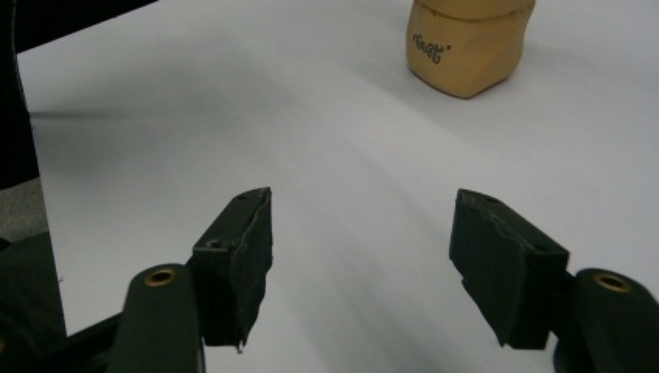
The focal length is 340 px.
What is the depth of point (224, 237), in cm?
7.5
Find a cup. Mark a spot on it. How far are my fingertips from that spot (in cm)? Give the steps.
Where the fingertips would meet: at (355, 212), depth ≈ 11.2 cm
Cup: at (467, 42), depth ≈ 21.5 cm
Forward = object depth - fingertip depth = 21.5 - 11.2 = 10.3 cm
Right of the fingertips ≈ 8.0 cm
Down from the fingertips ≈ -10.1 cm
Distance = √(forward² + right² + down²) = √(10.3² + 8.0² + (-10.1)²) = 16.5 cm
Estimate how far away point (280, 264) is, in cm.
18.6
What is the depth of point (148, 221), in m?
0.222
